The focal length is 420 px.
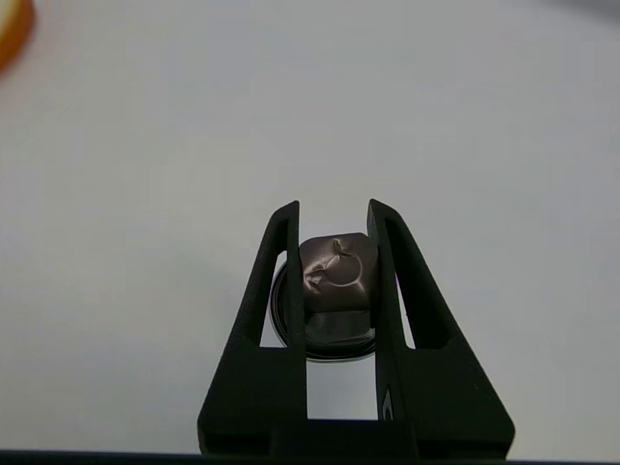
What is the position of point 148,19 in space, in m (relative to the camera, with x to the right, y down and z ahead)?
(-0.115, -0.151, 0.290)

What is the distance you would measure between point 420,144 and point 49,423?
21.5 centimetres

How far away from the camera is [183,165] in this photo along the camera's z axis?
216mm

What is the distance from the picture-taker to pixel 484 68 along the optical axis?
0.28 meters

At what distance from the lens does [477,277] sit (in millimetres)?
188

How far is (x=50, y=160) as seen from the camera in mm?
213

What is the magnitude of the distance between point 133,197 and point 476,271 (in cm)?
16.6

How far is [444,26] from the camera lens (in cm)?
30.2

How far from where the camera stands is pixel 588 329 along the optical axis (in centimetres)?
17.7

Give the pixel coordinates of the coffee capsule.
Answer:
(338,275)

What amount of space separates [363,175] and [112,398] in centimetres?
15.2

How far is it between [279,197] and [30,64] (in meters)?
0.19

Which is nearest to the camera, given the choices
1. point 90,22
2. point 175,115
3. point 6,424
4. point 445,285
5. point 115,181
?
point 6,424

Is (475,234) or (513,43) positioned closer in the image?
(475,234)

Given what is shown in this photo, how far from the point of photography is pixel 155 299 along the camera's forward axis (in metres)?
0.17

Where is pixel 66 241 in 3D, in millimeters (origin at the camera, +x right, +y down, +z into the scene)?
(-112, 4, 185)

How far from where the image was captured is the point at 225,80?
0.843 feet

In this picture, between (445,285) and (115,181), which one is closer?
(445,285)
